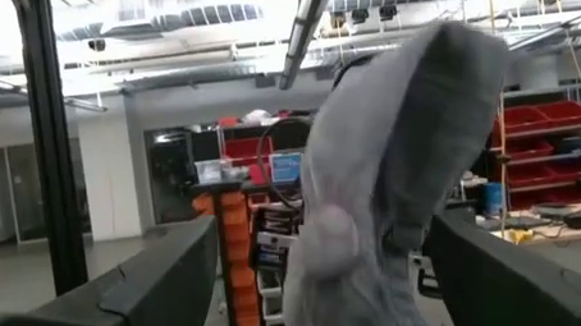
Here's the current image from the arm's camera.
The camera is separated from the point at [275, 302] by 2.27 m.
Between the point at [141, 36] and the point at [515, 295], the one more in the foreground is the point at [515, 295].
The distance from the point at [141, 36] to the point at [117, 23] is 0.33 m.
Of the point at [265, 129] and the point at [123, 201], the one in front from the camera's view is the point at [265, 129].
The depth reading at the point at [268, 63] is 5.06 m.
